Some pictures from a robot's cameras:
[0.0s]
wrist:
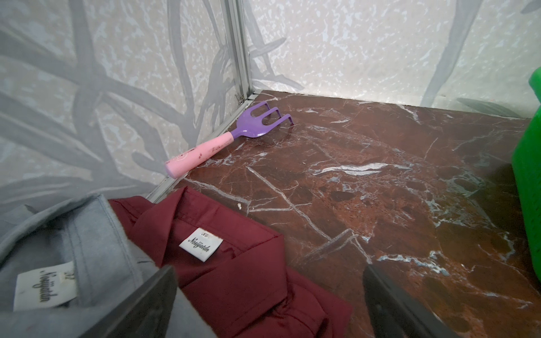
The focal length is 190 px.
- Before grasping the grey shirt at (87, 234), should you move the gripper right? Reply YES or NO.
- NO.
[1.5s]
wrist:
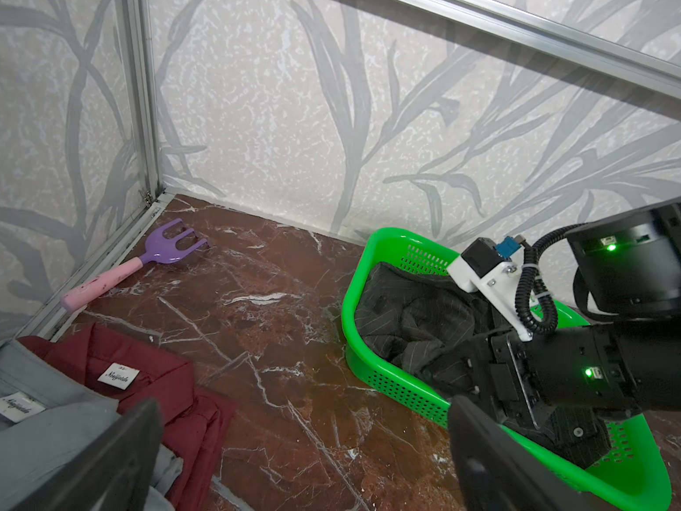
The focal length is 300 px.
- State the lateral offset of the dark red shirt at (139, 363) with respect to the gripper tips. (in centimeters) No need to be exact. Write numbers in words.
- Nineteen centimetres to the left.
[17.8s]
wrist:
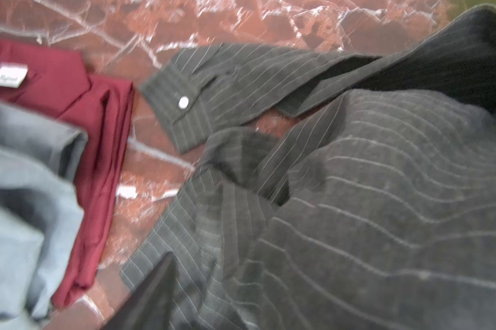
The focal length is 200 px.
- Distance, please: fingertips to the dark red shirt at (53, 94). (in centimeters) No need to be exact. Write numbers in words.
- Twenty-seven centimetres.
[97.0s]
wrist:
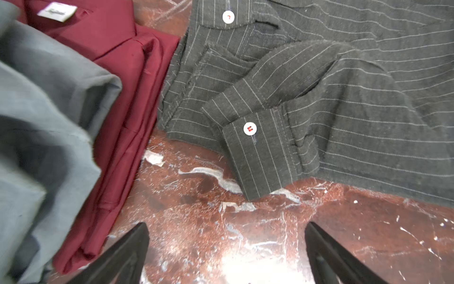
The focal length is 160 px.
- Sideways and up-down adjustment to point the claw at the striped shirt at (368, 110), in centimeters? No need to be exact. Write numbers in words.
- Thirteen centimetres to the right; five centimetres up.
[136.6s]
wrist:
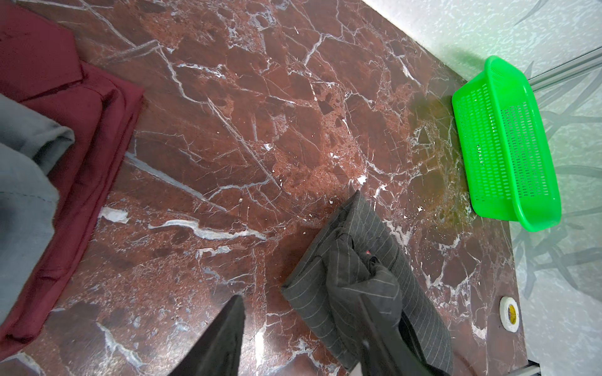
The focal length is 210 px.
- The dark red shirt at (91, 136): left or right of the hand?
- Left.
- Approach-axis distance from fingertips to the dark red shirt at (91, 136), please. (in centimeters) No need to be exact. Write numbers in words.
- Thirteen centimetres.
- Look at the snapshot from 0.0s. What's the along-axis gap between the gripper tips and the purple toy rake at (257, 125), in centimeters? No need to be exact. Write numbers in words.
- Twenty-four centimetres.
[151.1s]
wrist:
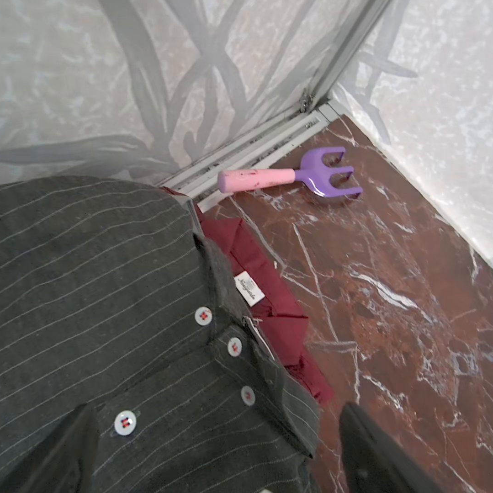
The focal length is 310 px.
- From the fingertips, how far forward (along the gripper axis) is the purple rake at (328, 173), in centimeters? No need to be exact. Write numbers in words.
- Thirty-five centimetres.
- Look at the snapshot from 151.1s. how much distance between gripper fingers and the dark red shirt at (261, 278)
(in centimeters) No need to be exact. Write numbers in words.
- Twenty-four centimetres.
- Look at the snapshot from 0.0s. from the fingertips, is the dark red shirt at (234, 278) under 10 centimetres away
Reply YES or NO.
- YES.
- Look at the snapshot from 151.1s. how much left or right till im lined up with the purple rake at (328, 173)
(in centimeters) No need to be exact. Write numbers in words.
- Fifteen centimetres to the right.
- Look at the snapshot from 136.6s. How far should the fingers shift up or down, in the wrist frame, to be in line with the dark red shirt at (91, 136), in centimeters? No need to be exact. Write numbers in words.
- Four centimetres up.
